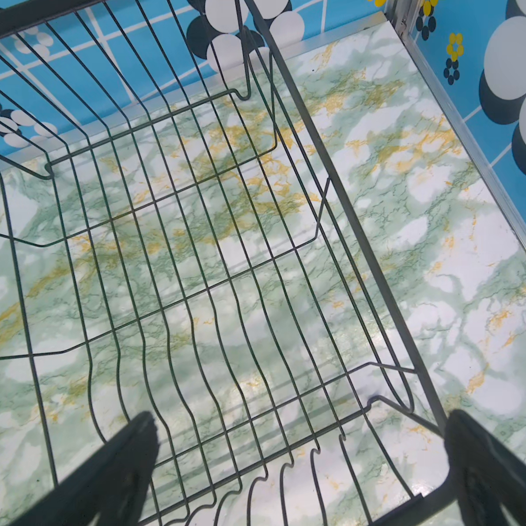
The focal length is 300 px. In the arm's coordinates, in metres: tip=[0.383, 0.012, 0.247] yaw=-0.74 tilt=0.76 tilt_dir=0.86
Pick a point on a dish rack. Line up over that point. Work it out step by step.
Dish rack: at (239, 306)
Spot straight below the gripper: (299, 378)
Offset right in the image: about -0.068 m
Offset up in the image: about 0.071 m
Image right, in the arm's axes = (cos(yaw), sin(yaw)) = (cos(-0.74), sin(-0.74)) = (0.738, -0.674)
Image up, in the arm's axes = (-sin(yaw), cos(yaw)) = (0.674, 0.738)
Move = offset right * image right + offset up * image up = -0.068 * (0.738, -0.674) + 0.071 * (0.674, 0.738) = (-0.002, 0.098) m
New position = tip + move = (0.383, 0.012) + (-0.002, 0.098) = (0.381, 0.110) m
Distance to move = sqrt((-0.002)^2 + 0.098^2) = 0.098 m
Lined up to begin with (within 0.02 m)? 0.098 >= 0.02, so no
